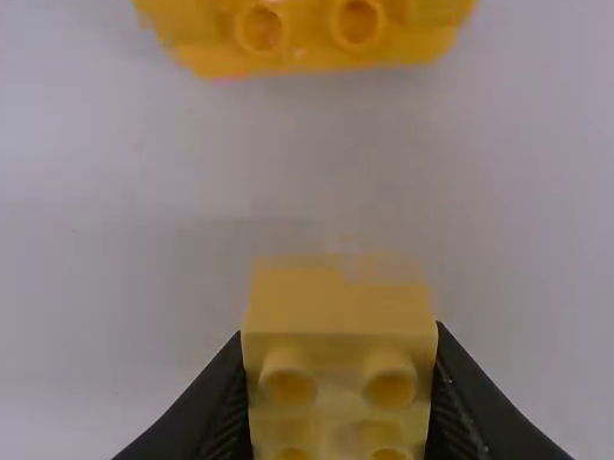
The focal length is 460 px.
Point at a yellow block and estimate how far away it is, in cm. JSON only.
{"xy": [338, 310], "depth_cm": 8.4}
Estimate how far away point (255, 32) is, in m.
0.079
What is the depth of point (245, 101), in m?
0.105
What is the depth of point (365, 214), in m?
0.112
